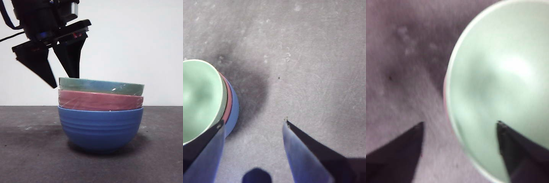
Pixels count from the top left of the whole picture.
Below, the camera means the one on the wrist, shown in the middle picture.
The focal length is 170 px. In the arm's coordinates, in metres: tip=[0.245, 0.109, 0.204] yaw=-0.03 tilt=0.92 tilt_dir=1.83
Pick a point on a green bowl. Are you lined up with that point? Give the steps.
Green bowl: pixel (187, 101)
Spot straight below the gripper: (292, 157)
Gap right in the image ≈ -0.198 m
Gap up in the image ≈ 0.108 m
Image right, in the arm's axes = (cos(yaw), sin(yaw)) = (cos(-0.03), sin(-0.03)) = (1.000, -0.030)
Image up, in the arm's axes = (-sin(yaw), cos(yaw)) = (0.030, 1.000)
Move = gap right · image right + gap up · image up = -0.198 · (1.000, -0.030) + 0.108 · (0.030, 1.000) = (-0.195, 0.114) m
Goal = tip + move = (0.245, 0.109) + (-0.195, 0.114) = (0.050, 0.223) m
Distance to move = √((-0.195)² + 0.114²) = 0.226 m
Lined up (within 0.02 m)? 0.226 ≥ 0.02, so no
